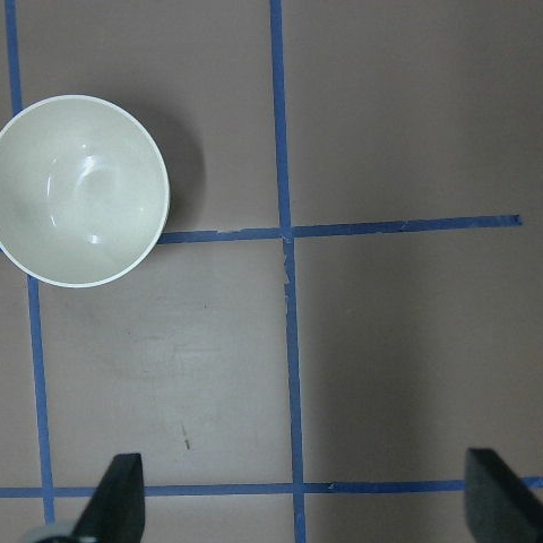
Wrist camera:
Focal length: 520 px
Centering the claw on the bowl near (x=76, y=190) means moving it 179 mm to the left and 99 mm up.
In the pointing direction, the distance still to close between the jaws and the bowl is 326 mm.
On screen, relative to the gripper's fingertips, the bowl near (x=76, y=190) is higher.
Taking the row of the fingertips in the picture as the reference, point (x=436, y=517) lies below it.
